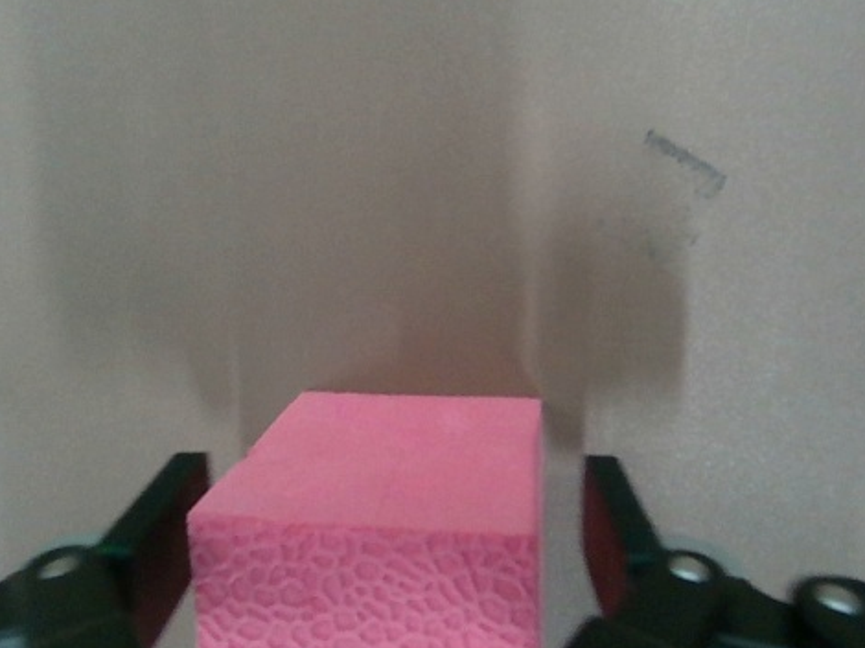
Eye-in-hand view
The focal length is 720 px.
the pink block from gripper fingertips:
58 mm
